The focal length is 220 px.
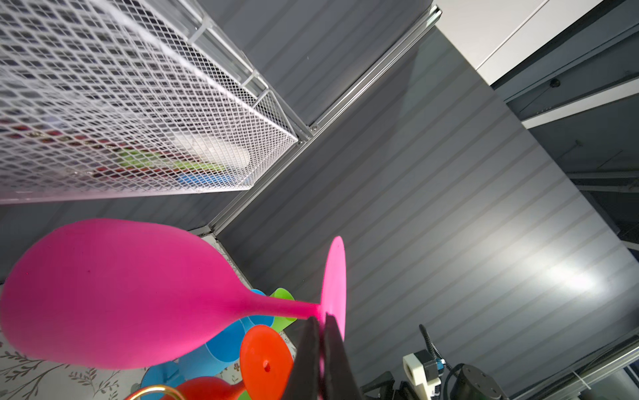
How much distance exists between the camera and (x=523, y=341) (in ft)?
2.21

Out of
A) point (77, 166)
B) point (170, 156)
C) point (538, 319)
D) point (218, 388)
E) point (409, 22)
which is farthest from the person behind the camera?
point (538, 319)

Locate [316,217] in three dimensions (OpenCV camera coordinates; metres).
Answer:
(-0.013, 0.056, 0.759)

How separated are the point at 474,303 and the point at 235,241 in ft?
2.66

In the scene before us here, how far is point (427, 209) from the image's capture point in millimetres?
692

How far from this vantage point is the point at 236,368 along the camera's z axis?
1.729 feet

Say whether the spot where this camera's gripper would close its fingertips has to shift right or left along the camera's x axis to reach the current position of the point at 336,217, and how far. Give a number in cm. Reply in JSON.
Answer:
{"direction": "right", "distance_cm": 5.6}

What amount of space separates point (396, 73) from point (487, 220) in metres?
0.49

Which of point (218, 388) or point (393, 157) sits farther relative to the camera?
point (393, 157)

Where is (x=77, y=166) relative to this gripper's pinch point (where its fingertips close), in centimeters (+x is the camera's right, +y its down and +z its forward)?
(-15.0, -7.1, 4.5)

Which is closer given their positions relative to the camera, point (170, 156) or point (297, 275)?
point (170, 156)

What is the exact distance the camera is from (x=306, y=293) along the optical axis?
2.568 ft

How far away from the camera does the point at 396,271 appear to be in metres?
0.72

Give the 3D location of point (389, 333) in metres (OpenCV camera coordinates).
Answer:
(0.229, 0.410, 0.741)

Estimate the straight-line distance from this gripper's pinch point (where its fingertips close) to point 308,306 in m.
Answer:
0.02

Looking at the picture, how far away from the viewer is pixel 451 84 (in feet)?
2.16

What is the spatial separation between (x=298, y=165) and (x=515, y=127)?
2.110 feet

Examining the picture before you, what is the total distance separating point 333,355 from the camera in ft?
0.23

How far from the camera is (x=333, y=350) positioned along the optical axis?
7.2 cm

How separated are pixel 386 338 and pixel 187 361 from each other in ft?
2.01

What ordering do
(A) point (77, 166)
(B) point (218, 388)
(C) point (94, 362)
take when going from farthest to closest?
(B) point (218, 388), (A) point (77, 166), (C) point (94, 362)

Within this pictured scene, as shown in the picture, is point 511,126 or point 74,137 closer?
point 74,137

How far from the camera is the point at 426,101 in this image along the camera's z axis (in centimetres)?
67.3

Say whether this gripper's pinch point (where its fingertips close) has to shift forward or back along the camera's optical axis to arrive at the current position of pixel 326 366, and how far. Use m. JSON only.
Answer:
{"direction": "back", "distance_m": 0.027}

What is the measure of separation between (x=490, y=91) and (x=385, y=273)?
58.7 cm

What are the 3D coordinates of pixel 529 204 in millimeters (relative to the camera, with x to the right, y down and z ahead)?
(601, 12, 643)

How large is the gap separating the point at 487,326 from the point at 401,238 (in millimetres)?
356
